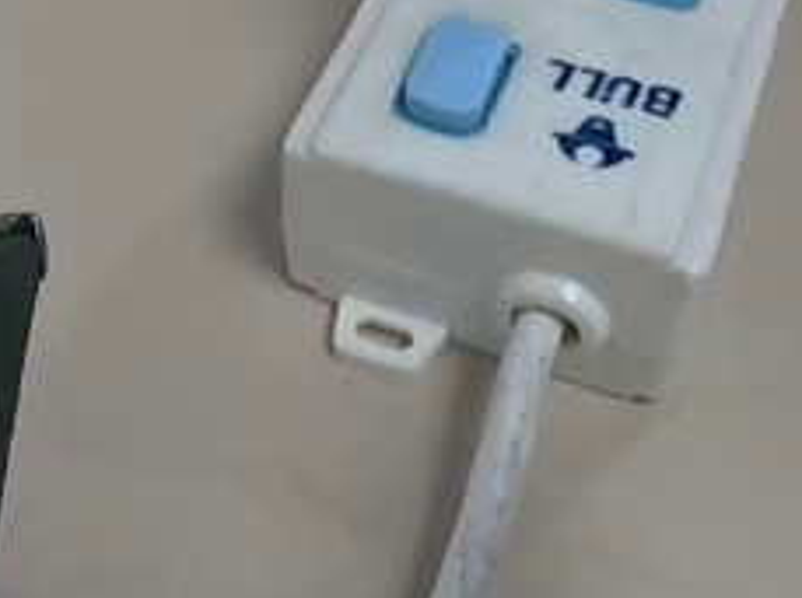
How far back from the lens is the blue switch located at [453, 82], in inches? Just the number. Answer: 7.1
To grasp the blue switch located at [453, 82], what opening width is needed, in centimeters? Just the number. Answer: 1.3
